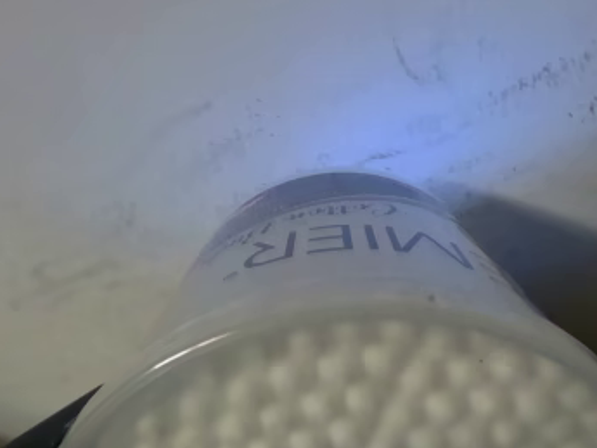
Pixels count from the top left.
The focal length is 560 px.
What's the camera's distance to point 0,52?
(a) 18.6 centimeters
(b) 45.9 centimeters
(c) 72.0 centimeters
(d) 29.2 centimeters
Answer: a
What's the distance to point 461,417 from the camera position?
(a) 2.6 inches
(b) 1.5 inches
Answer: a
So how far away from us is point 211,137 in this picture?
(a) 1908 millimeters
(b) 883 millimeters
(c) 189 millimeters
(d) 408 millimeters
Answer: c
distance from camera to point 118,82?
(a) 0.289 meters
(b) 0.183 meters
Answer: b
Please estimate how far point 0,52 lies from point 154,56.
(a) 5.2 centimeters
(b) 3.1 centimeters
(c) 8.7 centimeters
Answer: a
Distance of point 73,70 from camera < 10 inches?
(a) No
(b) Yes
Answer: b
